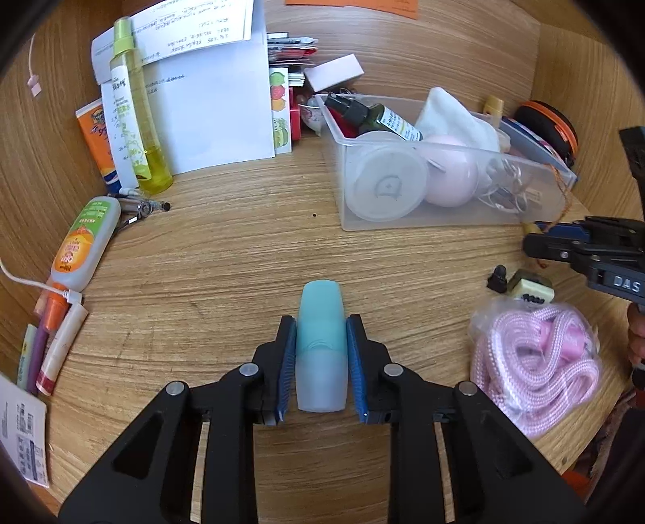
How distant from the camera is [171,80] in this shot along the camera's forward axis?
7.04 inches

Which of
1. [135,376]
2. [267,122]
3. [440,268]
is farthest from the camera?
[267,122]

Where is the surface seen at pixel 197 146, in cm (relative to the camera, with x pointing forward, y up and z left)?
(24.5, 13.6, 15.0)

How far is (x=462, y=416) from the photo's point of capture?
0.05m

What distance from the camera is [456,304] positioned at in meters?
0.14

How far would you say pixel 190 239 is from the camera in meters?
0.18

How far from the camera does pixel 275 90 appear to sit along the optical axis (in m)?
0.23

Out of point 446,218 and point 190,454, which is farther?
point 446,218

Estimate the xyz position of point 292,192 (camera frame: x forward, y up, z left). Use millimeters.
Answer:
(223, 63, 28)

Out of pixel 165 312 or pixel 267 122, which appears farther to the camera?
pixel 267 122

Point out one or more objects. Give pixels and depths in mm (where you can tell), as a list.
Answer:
- clear bag (535,359)
- small combination padlock (527,286): 120 mm

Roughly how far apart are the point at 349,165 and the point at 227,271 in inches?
4.11

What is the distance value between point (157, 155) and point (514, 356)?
13.65 inches

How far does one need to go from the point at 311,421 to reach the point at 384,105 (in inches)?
11.97

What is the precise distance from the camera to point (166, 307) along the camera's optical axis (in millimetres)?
137

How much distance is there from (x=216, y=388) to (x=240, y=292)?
8.7 centimetres

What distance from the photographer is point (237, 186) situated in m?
0.23

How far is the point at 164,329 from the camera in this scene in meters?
0.13
